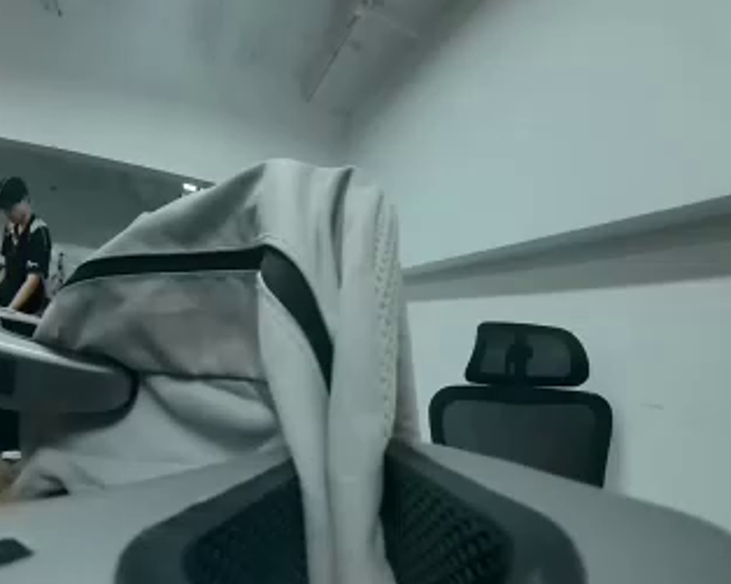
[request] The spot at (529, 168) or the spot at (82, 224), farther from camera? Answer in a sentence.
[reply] Out of the spot at (529, 168) and the spot at (82, 224), the one further from the camera is the spot at (82, 224).
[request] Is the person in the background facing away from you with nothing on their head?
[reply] No, the person is wearing a dark cap or has dark hair and is looking down.
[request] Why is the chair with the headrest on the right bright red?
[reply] It isn't red; it's black.
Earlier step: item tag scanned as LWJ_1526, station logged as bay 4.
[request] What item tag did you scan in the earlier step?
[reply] The item tag scanned was LWJ_1526.
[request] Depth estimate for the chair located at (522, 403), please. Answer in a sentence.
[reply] The distance from the camera to the chair located at (522, 403) comes out to 2.8 ft.
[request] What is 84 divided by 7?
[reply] 12
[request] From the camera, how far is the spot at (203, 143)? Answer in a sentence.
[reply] Seen from the camera, the spot at (203, 143) lies at a depth of 7.1 ft.
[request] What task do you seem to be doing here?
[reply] Possibly handling the draped grey fabric item.
